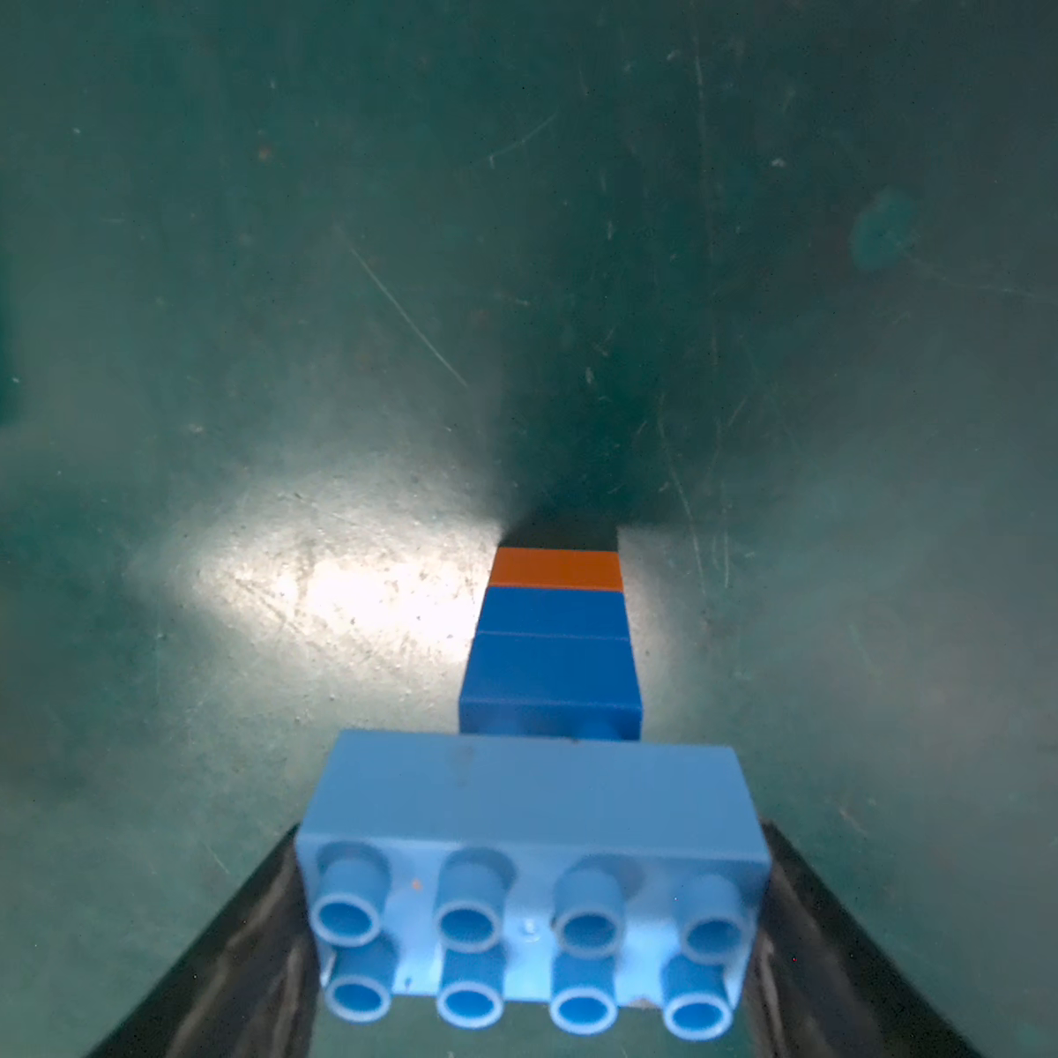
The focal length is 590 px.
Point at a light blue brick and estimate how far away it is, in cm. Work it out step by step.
Pixel: (474, 817)
Opposite edges: (303, 874), (762, 894)
Size in the image = sqrt((762 - 303)**2 + (894 - 874)**2) = 459 px
Real size ~ 5.9 cm
Distance = focal length * real size / size in the image = 590 * 5.9 / 459 = 7.6 cm
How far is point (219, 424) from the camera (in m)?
0.152
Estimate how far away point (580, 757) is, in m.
0.087
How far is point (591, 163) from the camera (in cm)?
12.7
